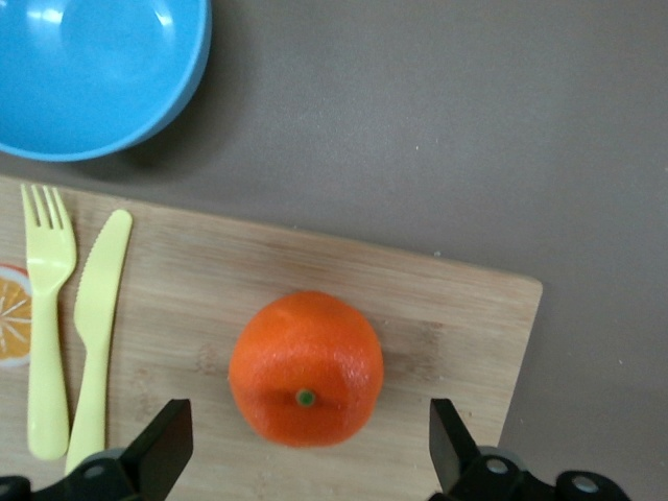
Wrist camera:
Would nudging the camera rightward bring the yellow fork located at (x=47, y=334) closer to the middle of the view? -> no
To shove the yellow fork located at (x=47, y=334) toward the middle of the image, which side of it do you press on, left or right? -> left
